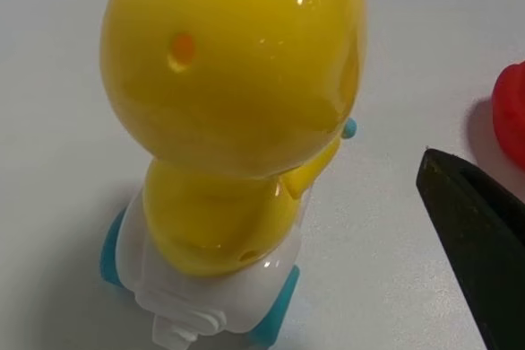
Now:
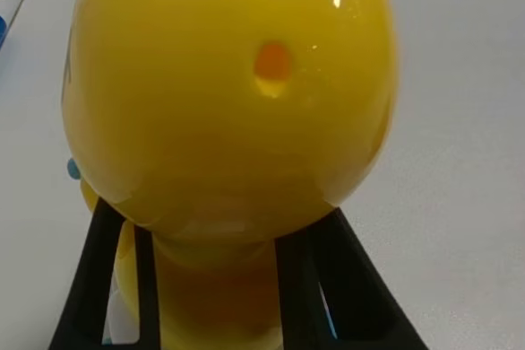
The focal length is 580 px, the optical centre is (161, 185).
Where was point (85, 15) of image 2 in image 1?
moved
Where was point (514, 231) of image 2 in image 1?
[439, 100]
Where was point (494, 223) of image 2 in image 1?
[423, 92]
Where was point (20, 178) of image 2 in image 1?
[2, 44]
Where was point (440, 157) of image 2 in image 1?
[383, 37]
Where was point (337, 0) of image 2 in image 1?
moved
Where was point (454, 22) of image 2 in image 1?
out of view
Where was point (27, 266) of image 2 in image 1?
[6, 118]
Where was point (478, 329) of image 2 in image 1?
[397, 176]
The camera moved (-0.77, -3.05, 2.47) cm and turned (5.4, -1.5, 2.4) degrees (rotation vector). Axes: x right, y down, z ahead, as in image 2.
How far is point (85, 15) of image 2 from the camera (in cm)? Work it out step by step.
Match in image 1: it moved, so can't triangulate
Depth by eye ≈ 8.5 cm
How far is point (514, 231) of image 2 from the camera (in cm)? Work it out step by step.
Match in image 1: (439, 100)
Lens distortion: small
With the camera's turn undone = (439, 100) rotated by (-5.4, 1.5, -2.4) degrees = (452, 143)
Parallax in y = 143 - 231 = -88 px
Pixels from centre = 143 - 185 = -42 px
Depth = (focal length × move down - pixels from centre × move ahead) / parallax = (580 × (-3.05) - (-42) × 2.47) / (-88) = (-1769 - (-103.74)) / (-88) = -1665.26 / (-88) = 18.9 cm
